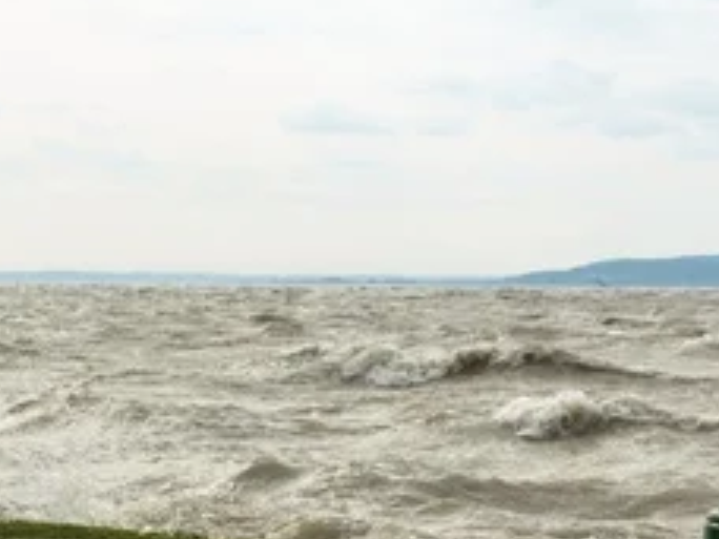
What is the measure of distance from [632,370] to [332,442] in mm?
17558

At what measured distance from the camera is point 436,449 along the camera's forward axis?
32557 mm

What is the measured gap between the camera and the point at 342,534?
21923 mm

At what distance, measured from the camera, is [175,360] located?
2233 inches

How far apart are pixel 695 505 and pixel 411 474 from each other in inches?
149

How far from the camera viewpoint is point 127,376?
47398 millimetres

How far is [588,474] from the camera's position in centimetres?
2922

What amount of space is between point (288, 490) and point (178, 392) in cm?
1822

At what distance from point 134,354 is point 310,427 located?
2335 centimetres

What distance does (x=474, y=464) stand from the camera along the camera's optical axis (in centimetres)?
3026

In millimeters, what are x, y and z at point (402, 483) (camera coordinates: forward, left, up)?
(26124, -556, -2793)

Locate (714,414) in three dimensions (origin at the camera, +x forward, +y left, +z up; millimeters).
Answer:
(38106, -6576, -2727)

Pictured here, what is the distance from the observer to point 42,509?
24114 millimetres

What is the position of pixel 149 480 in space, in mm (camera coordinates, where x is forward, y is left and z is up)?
(27452, 2889, -2920)

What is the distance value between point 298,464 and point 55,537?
9185mm

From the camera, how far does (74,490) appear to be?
86.2ft

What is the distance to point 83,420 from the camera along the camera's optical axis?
3471 cm
